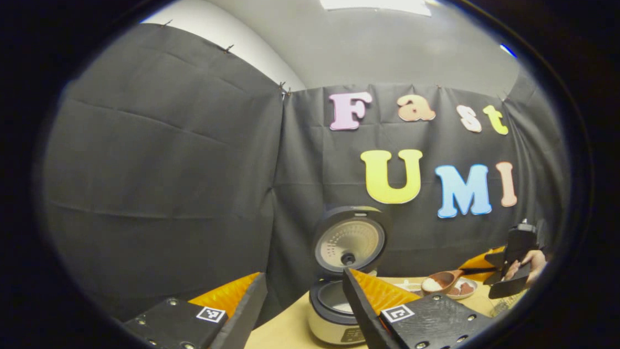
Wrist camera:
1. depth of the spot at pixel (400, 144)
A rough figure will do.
95 centimetres.
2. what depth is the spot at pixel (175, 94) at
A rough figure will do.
55 centimetres.
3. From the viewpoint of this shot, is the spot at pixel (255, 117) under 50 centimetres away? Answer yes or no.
No.
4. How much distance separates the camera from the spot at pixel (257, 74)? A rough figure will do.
114 centimetres.
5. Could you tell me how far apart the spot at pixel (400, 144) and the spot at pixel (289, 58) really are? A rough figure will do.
288 centimetres.
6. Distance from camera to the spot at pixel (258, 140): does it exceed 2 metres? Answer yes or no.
No.
